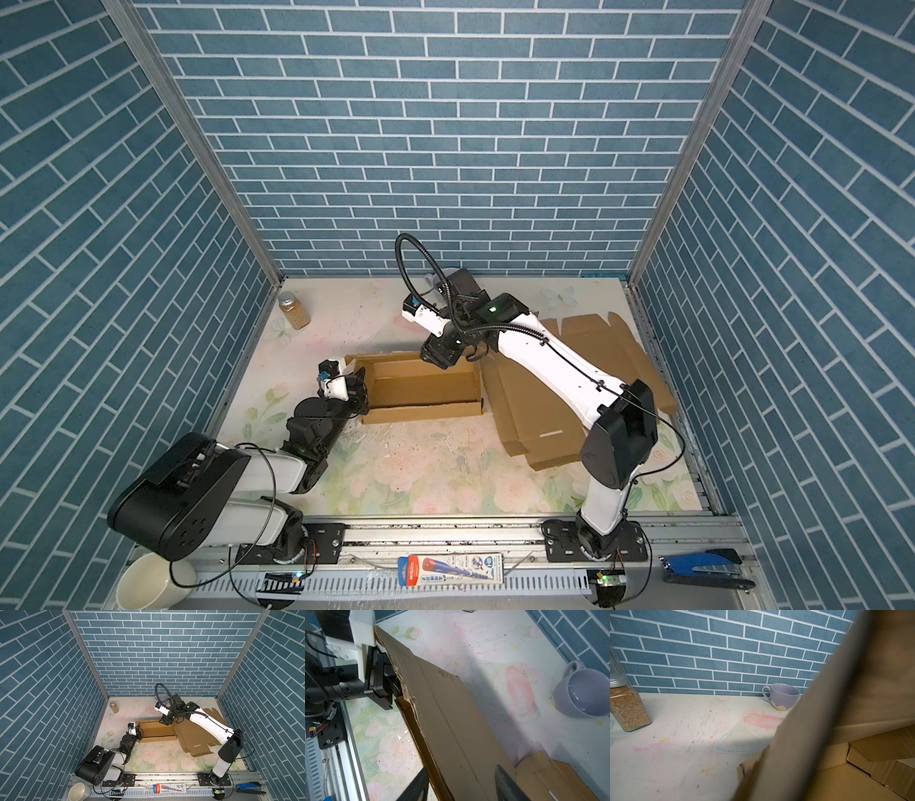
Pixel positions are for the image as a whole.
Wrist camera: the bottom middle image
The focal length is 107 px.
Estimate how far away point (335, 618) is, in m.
0.110
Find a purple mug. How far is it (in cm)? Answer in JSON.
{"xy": [583, 693], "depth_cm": 31.1}
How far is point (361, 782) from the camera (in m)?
0.293
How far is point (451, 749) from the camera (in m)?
0.117
